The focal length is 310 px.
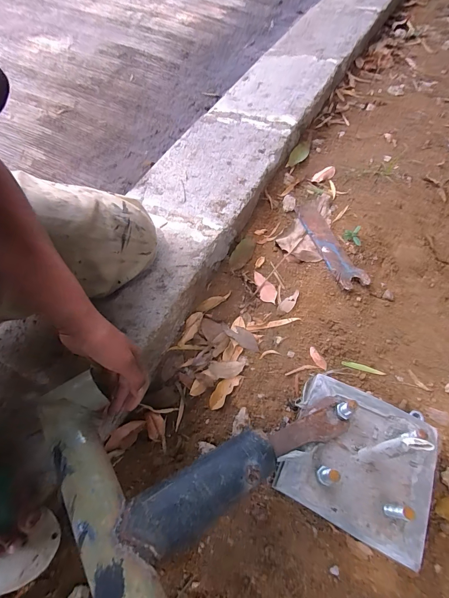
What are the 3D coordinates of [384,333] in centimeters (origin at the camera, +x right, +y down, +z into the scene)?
(32.7, 7.2, 61.8)

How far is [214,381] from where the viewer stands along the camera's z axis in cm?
59.5

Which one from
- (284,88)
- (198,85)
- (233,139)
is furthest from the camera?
(198,85)

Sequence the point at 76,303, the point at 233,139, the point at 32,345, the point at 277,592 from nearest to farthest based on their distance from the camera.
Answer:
the point at 76,303 → the point at 277,592 → the point at 32,345 → the point at 233,139

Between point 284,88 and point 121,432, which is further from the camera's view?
point 284,88

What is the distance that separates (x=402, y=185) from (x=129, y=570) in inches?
35.42

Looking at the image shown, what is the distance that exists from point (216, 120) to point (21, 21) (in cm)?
97.4

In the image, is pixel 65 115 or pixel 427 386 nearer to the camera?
pixel 427 386

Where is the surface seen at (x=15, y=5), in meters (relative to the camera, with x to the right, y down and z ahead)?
(-0.830, -1.174, 1.266)

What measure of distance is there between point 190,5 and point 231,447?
1.662m

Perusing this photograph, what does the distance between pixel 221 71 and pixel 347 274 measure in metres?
0.886

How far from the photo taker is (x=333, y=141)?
34.04 inches

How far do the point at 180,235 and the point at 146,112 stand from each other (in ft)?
1.872

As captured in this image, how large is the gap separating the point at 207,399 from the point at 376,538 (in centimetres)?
32.2

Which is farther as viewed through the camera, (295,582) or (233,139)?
(233,139)

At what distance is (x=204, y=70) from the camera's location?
1079 mm

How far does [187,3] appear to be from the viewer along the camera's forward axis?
128.6 centimetres

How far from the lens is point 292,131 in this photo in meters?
0.799

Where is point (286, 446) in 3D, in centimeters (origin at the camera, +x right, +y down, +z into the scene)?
(9.5, 22.4, 46.0)

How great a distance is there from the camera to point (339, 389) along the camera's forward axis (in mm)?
511

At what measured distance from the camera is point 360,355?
600 mm

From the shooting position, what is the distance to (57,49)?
1.108m

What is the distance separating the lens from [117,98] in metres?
0.988
